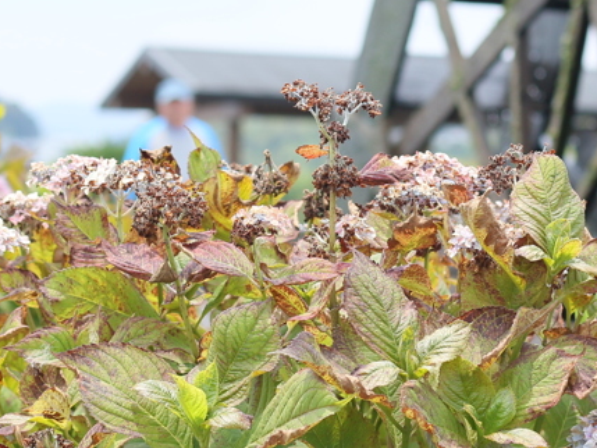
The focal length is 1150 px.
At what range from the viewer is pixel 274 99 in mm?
14805

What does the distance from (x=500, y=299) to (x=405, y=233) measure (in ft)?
0.42

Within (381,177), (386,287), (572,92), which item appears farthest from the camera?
(572,92)

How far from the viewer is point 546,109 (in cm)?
732

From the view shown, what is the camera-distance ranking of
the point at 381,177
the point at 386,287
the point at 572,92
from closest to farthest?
the point at 386,287 < the point at 381,177 < the point at 572,92

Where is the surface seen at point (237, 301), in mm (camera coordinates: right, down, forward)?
(-56, 71, 1061)

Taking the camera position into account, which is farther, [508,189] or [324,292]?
[508,189]

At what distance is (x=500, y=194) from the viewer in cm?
138

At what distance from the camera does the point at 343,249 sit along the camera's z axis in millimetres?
1170

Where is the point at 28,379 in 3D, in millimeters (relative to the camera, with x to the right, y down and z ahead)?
(-253, 145, 1088)

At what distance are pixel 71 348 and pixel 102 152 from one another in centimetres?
1576

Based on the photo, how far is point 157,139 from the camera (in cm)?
588

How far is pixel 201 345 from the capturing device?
3.51 feet

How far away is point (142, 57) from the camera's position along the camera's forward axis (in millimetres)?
16137

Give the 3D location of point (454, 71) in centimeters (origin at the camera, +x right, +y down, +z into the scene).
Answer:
(91, -89, 671)

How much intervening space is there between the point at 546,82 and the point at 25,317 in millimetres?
6655

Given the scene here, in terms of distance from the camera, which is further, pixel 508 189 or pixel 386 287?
pixel 508 189

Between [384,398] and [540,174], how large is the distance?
303 millimetres

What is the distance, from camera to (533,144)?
666 centimetres

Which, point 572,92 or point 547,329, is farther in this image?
point 572,92

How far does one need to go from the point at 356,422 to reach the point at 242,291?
22 centimetres

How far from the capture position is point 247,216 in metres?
1.06

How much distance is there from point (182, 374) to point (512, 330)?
11.3 inches
